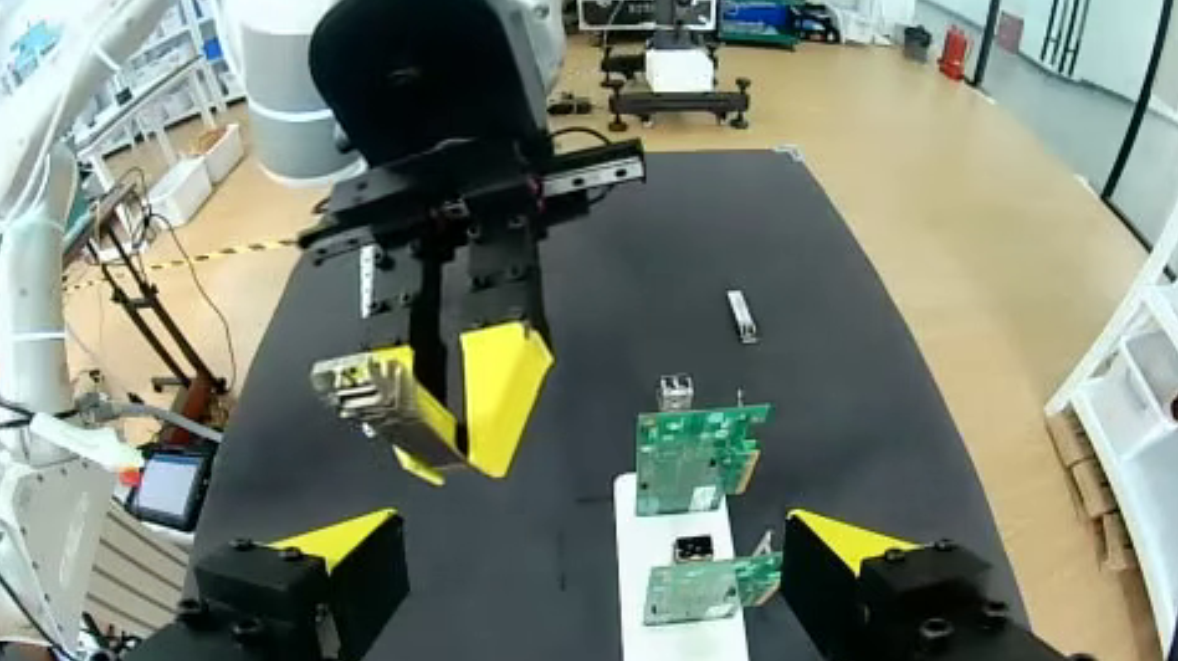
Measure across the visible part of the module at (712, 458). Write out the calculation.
Actual size: about 6.9 cm
Opposite edges: (636, 464), (758, 456)
Apparent size = sqrt((758 - 636)^2 + (464 - 456)^2) = 122 px
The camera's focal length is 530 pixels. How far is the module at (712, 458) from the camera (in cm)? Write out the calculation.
Depth = focal length * actual size / apparent size = 530 * 6.9 / 122 = 30.0 cm
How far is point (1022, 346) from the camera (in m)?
1.392
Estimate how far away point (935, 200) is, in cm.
197.8
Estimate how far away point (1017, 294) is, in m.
1.560
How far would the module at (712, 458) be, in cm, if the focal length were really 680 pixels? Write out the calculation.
Depth = focal length * actual size / apparent size = 680 * 6.9 / 122 = 38.5 cm
